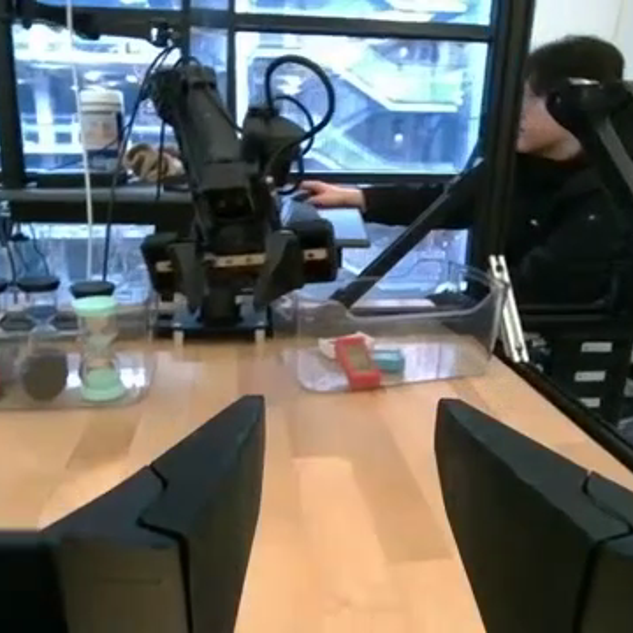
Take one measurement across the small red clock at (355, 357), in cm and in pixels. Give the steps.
Physical span ≈ 5.9 cm
Edge pixels: (345, 338), (370, 387)
Apparent span = √((370 − 345)² + (387 − 338)²) = 55 px
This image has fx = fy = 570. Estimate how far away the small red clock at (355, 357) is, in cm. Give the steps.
Distance from the camera = focal length × physical span / apparent span = 570 × 5.9 / 55 = 61.1 cm
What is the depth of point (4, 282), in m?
0.614
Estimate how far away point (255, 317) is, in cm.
77.6
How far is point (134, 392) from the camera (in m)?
0.589
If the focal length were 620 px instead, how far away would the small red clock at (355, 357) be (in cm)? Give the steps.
Distance from the camera = focal length × physical span / apparent span = 620 × 5.9 / 55 = 66.5 cm
